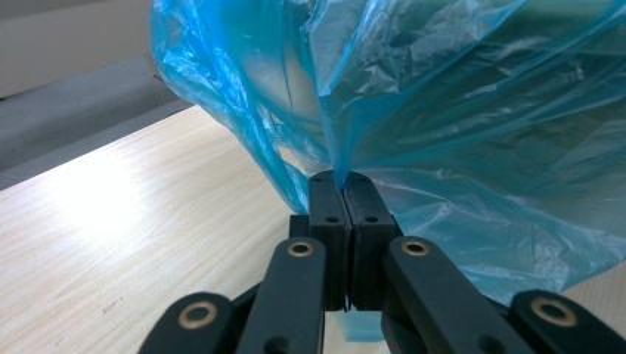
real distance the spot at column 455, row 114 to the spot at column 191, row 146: 0.325 metres
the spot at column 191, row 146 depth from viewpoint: 0.368 metres
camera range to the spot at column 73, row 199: 0.307 metres
